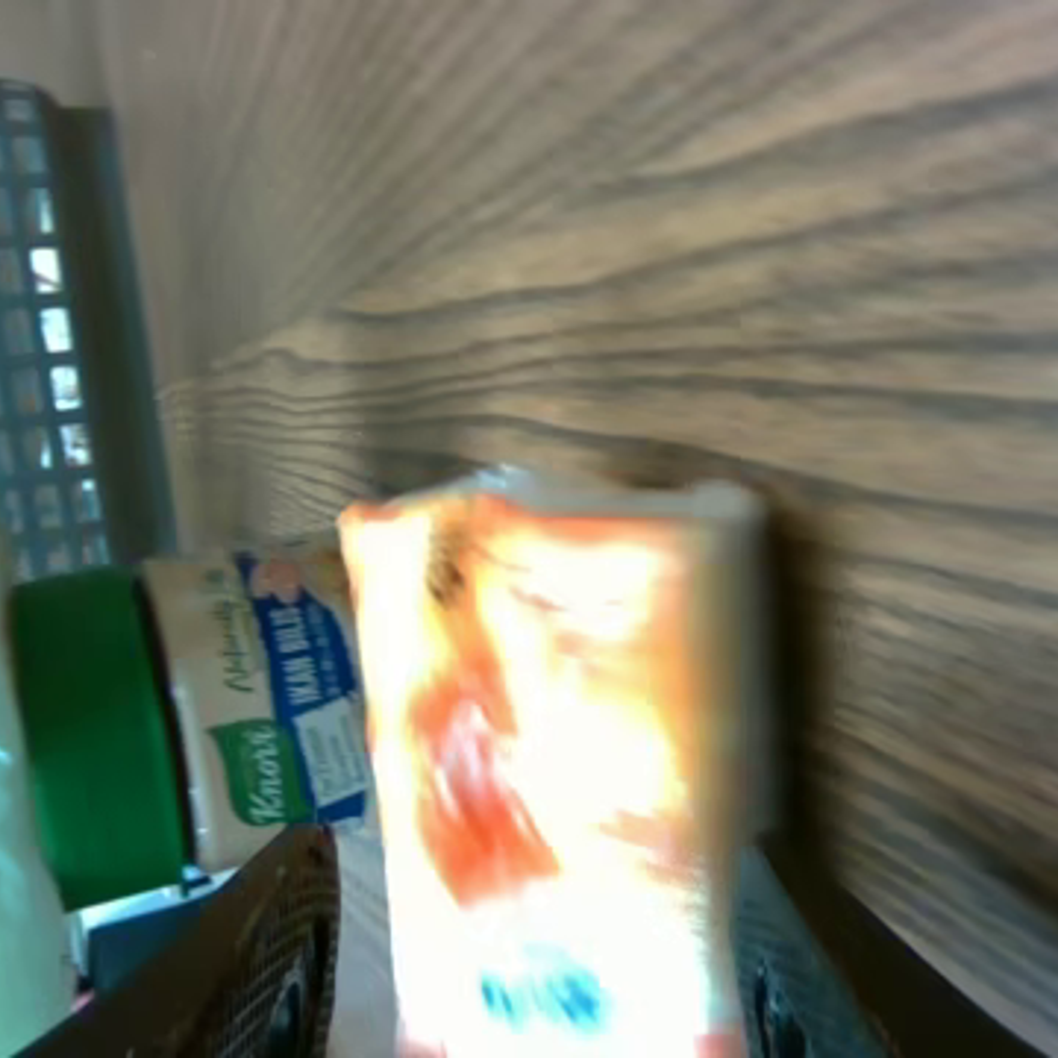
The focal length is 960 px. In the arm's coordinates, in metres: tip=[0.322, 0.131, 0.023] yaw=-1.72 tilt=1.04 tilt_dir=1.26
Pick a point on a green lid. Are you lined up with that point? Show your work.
Green lid: pixel (104, 774)
Going straight down, the gripper lands at: (644, 837)
Offset right in the picture: about -0.096 m
Offset up in the picture: about -0.030 m (measured parallel to the ground, though from here the point appears above the landing spot)
Picture right, in the arm's axes = (cos(yaw), sin(yaw)) = (cos(-1.72), sin(-1.72)) = (-0.149, -0.989)
Picture up, in the arm's axes = (-sin(yaw), cos(yaw)) = (0.989, -0.149)
Move = offset right * picture right + offset up * picture up = -0.096 * (-0.149, -0.989) + (-0.030) * (0.989, -0.149) = (-0.015, 0.099) m
Goal = tip + move = (0.322, 0.131) + (-0.015, 0.099) = (0.307, 0.230) m
Distance to move = sqrt((-0.015)^2 + 0.099^2) = 0.100 m
Lined up (within 0.02 m)? 0.100 >= 0.02, so no
